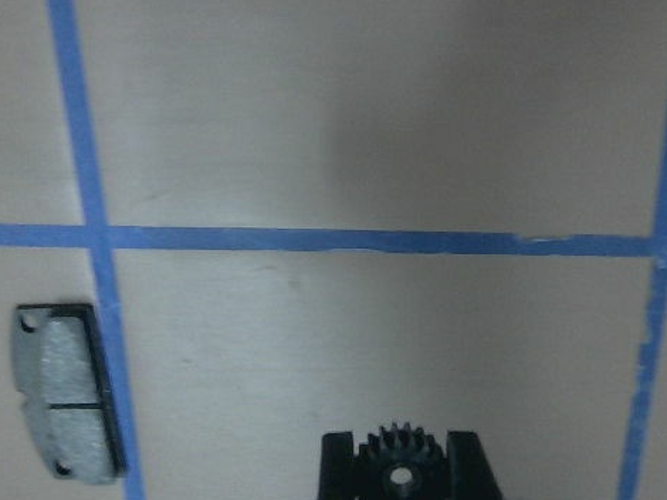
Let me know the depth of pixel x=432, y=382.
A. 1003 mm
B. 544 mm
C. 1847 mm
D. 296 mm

D

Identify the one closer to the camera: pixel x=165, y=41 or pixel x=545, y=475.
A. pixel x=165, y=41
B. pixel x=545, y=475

A

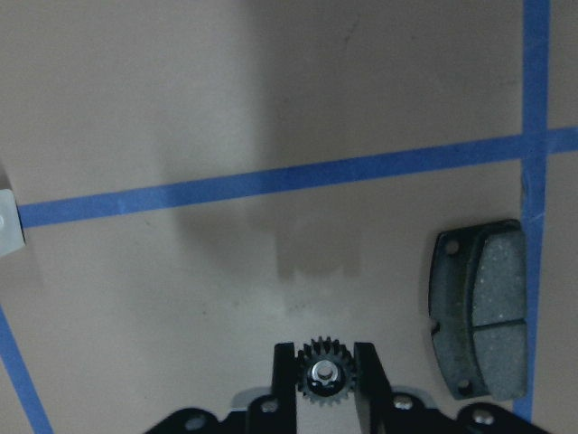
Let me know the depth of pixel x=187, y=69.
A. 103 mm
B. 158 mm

B

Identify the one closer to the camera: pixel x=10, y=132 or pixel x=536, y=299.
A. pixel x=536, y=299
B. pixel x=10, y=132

B

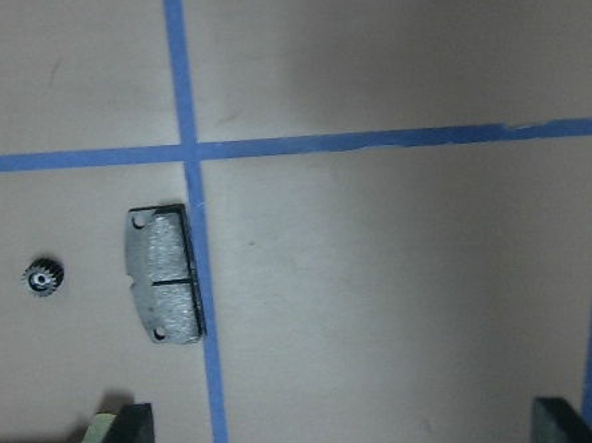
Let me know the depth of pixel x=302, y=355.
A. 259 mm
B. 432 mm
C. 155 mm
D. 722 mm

B

